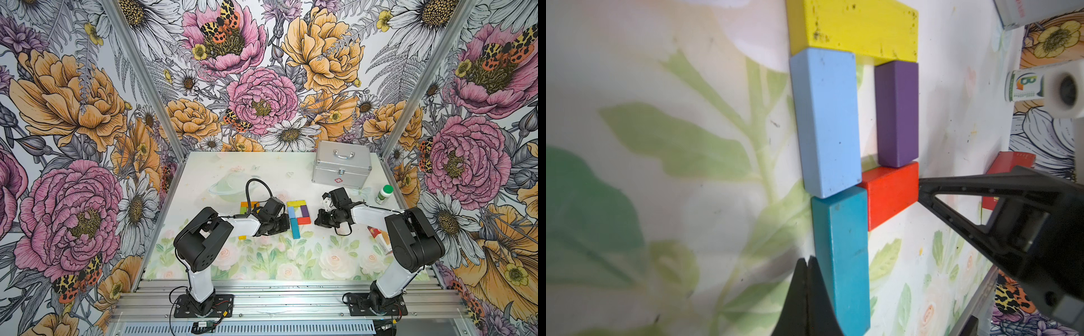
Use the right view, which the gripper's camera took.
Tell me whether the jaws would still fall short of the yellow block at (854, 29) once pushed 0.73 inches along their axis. Yep.
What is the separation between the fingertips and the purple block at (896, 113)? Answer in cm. 9.9 centimeters.
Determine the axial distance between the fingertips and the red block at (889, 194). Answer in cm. 3.8 centimeters.
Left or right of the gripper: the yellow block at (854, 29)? Right.
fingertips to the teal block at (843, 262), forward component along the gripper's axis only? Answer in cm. 0.6 centimeters.
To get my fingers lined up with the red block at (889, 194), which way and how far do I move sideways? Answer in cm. Right by 5.2 centimeters.
